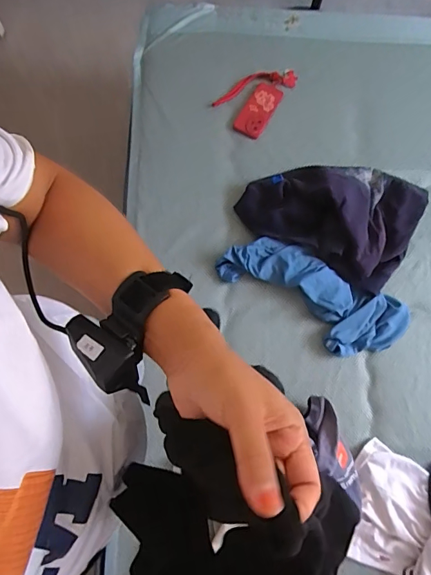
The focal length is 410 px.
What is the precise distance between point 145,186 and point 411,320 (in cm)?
75.7

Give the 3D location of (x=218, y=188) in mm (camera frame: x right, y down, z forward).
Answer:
(6, -257, 1081)

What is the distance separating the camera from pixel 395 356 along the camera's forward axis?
3.213 feet

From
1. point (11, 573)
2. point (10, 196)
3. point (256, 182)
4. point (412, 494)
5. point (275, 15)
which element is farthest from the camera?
point (275, 15)

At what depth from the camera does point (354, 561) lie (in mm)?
859

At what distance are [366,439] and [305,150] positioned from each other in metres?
0.727

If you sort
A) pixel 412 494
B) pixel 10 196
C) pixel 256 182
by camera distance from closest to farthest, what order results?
pixel 10 196, pixel 412 494, pixel 256 182

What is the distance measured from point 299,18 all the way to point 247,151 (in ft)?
1.533

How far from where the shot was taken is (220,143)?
1099mm

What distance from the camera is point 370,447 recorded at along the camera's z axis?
91.3 cm

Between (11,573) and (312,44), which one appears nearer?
(11,573)

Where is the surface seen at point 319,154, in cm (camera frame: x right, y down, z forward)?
(27.3, -35.1, 109.6)

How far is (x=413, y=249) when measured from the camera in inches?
41.24

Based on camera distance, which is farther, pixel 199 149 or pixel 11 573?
pixel 199 149

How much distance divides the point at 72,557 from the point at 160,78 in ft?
3.551

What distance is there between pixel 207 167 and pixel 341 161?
1.160 feet

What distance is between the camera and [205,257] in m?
1.004

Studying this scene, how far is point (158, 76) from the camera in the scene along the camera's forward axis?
109.5 centimetres

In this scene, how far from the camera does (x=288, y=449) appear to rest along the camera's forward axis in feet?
0.877

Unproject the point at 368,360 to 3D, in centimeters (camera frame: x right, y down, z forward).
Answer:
(35.9, 17.1, 97.6)

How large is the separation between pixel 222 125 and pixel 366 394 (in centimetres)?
77.3

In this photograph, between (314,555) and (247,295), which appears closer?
(314,555)

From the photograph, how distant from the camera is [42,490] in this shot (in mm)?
249
